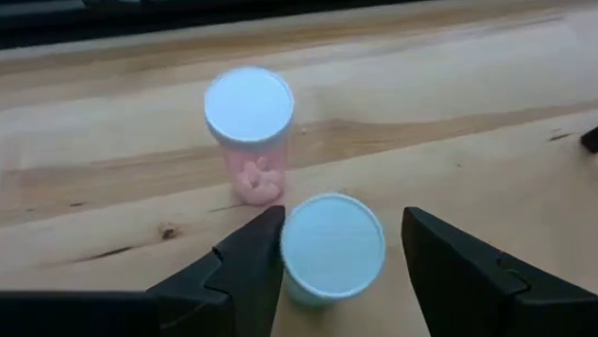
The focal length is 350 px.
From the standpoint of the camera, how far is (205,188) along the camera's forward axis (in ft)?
0.500

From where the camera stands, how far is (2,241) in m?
0.138

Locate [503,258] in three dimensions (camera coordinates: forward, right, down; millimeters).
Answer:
(69, 41, 18)

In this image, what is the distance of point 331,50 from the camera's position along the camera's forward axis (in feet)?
0.624

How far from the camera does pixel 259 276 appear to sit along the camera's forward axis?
7.4 cm

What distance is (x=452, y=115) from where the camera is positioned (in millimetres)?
176

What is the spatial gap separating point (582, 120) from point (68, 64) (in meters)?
0.268

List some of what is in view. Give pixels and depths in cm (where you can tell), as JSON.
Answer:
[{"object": "white cap", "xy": [332, 248]}, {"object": "pink white-capped bottle", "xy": [252, 127], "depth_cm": 9.7}, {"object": "light butcher-block counter", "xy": [490, 105], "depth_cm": 18.1}]

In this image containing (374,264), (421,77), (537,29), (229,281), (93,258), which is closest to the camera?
(229,281)

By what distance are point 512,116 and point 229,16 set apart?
16.1cm

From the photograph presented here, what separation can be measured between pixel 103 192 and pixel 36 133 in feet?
0.144

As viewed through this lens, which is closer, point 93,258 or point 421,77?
point 93,258

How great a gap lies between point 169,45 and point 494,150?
17.4 cm

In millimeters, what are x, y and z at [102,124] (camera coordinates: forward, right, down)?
(163, -89, -20)

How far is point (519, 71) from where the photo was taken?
193 millimetres

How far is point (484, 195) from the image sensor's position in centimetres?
15.7

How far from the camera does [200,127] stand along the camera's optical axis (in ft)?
0.541

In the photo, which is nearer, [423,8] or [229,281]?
[229,281]
